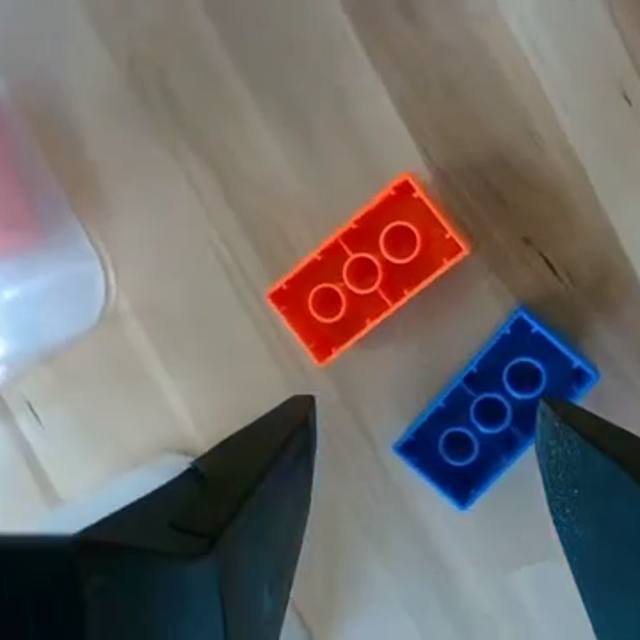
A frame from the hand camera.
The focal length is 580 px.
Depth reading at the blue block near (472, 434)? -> 18.8 cm
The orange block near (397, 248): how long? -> 6.2 cm
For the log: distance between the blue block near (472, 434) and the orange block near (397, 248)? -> 6.5 cm
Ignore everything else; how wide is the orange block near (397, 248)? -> 3.2 cm
